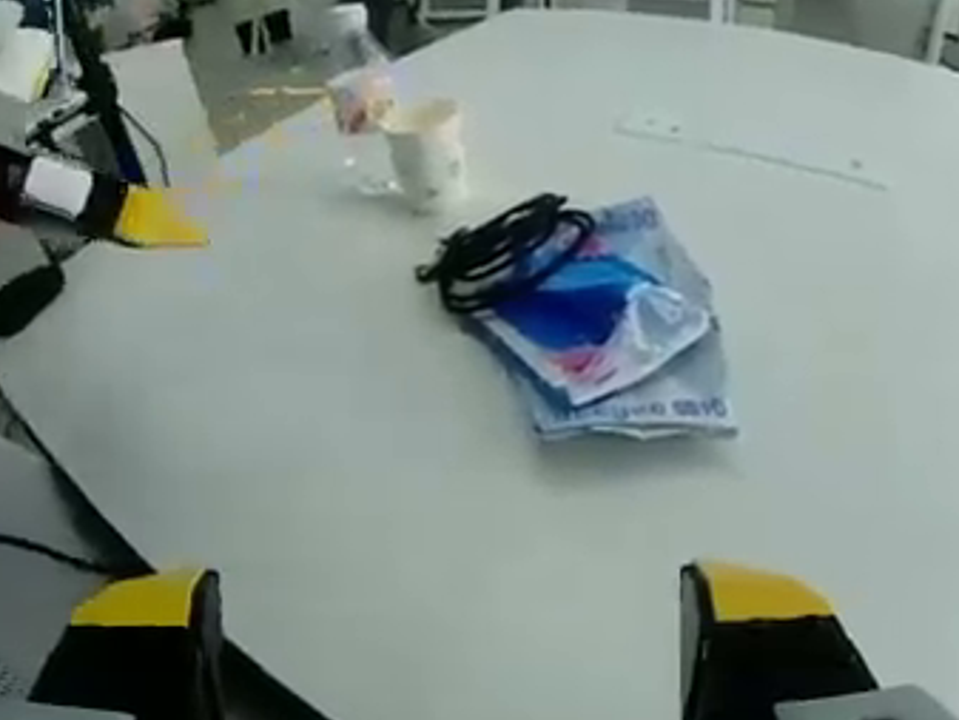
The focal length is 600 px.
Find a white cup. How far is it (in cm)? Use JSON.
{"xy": [419, 132], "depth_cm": 46.8}
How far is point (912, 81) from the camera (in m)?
0.68
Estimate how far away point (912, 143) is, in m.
0.51
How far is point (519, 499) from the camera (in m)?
0.28
